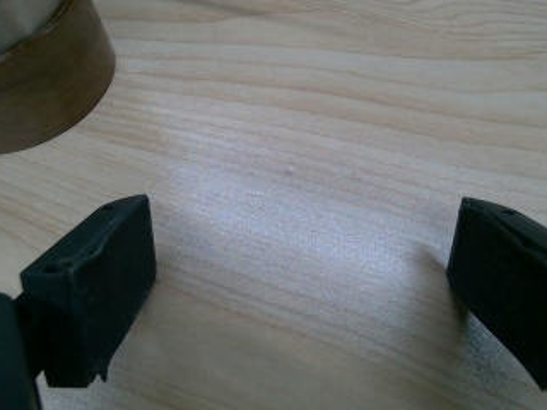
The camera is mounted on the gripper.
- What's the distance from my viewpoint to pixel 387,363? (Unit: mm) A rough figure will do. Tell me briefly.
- Looks like 91 millimeters.
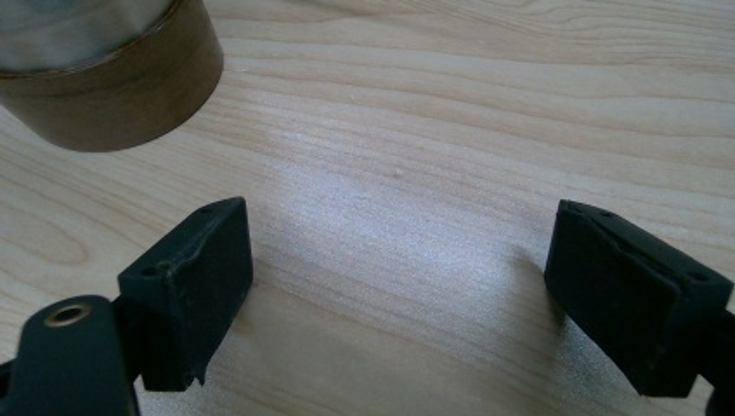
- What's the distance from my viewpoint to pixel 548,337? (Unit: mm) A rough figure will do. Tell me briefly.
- Looks like 94 millimeters.
